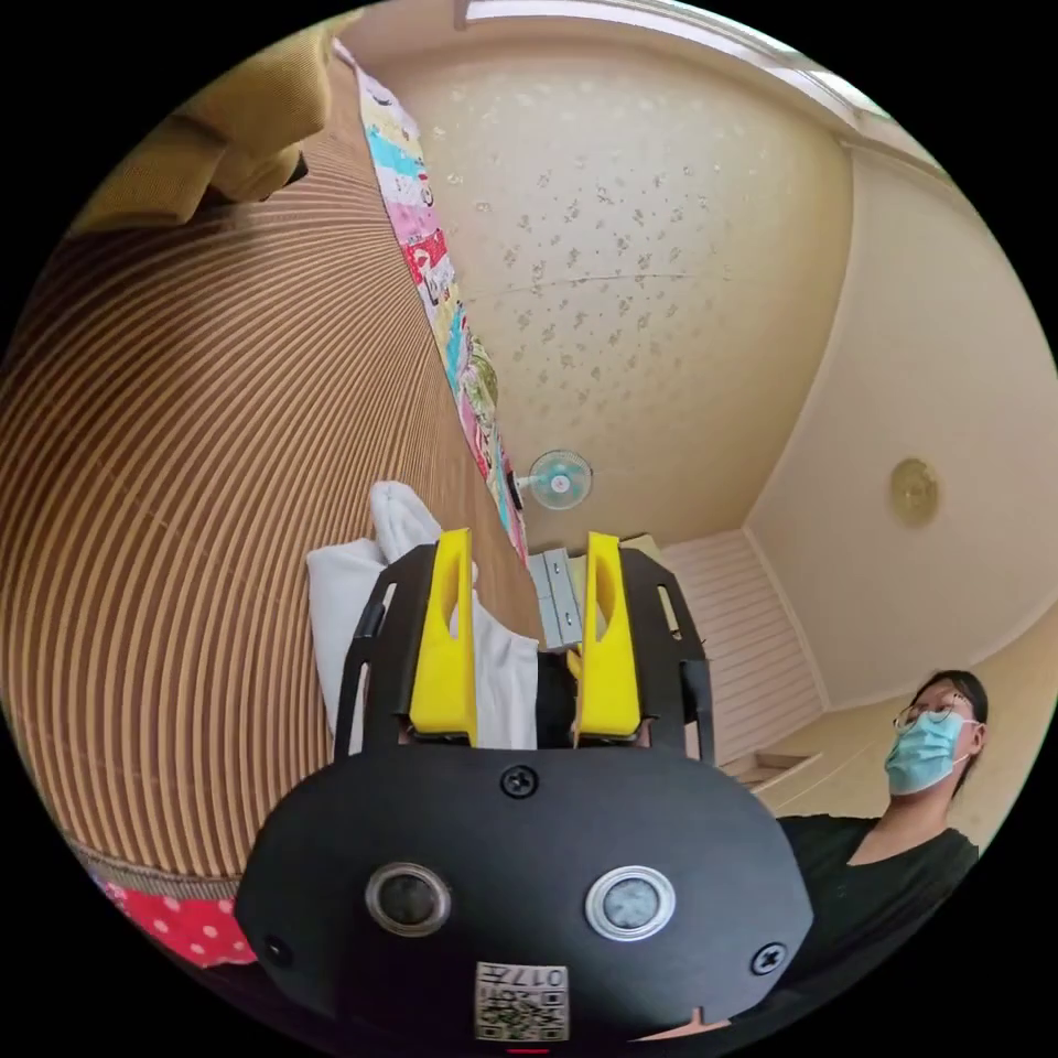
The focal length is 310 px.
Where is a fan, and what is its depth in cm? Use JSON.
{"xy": [560, 479], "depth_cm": 191.5}
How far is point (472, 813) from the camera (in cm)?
4.0
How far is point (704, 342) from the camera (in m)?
1.543
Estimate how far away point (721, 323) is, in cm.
143.0
